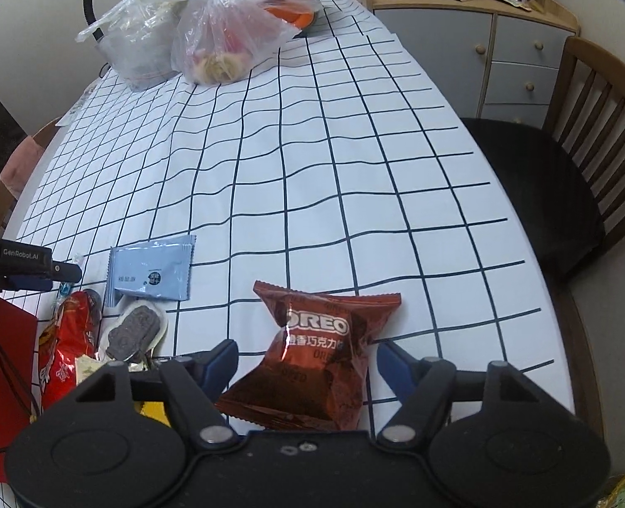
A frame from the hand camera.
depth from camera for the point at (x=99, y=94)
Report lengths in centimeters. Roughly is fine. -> about 53 centimetres
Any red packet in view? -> yes
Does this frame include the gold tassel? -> no
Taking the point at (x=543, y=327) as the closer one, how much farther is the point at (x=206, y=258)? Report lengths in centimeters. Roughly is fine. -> about 8 centimetres
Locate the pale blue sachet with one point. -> (x=152, y=271)
